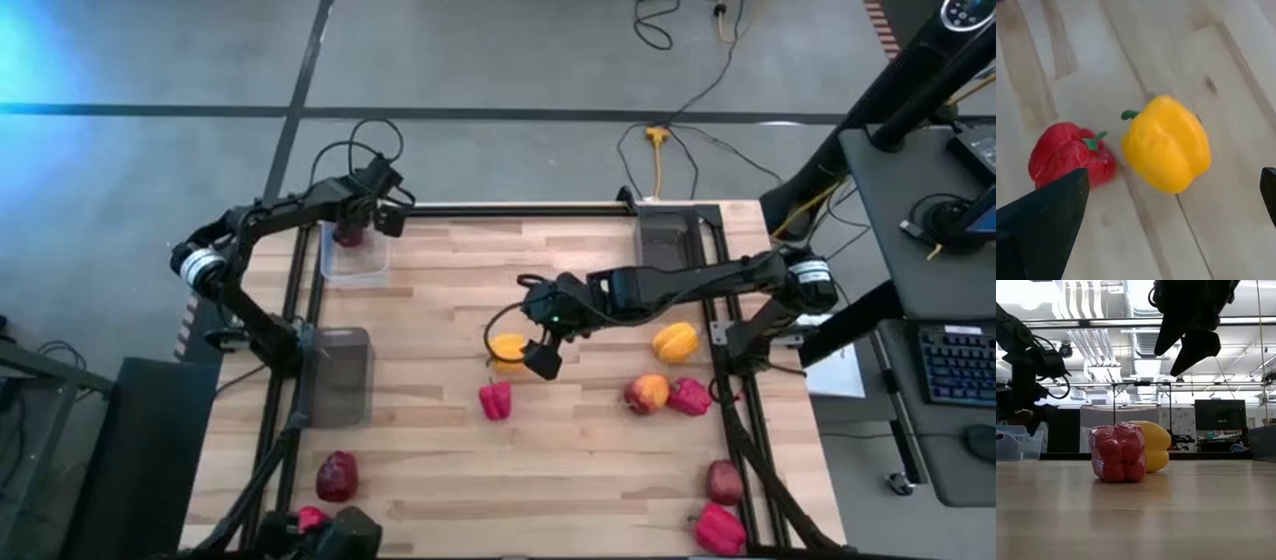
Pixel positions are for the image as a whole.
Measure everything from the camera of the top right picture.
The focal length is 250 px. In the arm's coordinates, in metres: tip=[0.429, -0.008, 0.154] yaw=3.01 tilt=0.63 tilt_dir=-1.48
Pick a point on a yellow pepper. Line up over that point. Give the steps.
Yellow pepper: at (1166, 144)
Spot straight below the gripper: (1191, 197)
Offset right in the image ≈ -0.017 m
Offset up in the image ≈ 0.039 m
Image right, in the arm's axes = (cos(yaw), sin(yaw)) = (cos(3.01), sin(3.01)) = (-0.991, 0.131)
Image up, in the arm's axes = (-sin(yaw), cos(yaw)) = (-0.131, -0.991)
Move = offset right · image right + offset up · image up = -0.017 · (-0.991, 0.131) + 0.039 · (-0.131, -0.991) = (0.012, -0.041) m
New position = tip + move = (0.429, -0.008) + (0.012, -0.041) = (0.441, -0.049) m
Length of the move = √(0.012² + (-0.041)²) = 0.043 m
Lined up before moving (within 0.02 m)? 0.043 ≥ 0.02, so no
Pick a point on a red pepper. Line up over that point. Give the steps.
Red pepper: at (1068, 156)
Spot straight below the gripper: (1191, 197)
Offset right in the image ≈ -0.103 m
Offset up in the image ≈ 0.034 m
Image right, in the arm's axes = (cos(yaw), sin(yaw)) = (cos(3.01), sin(3.01)) = (-0.991, 0.131)
Image up, in the arm's axes = (-sin(yaw), cos(yaw)) = (-0.131, -0.991)
Move = offset right · image right + offset up · image up = -0.103 · (-0.991, 0.131) + 0.034 · (-0.131, -0.991) = (0.098, -0.047) m
New position = tip + move = (0.429, -0.008) + (0.098, -0.047) = (0.527, -0.055) m
Length of the move = √(0.098² + (-0.047)²) = 0.109 m
Lined up before moving (within 0.02 m)? 0.109 ≥ 0.02, so no
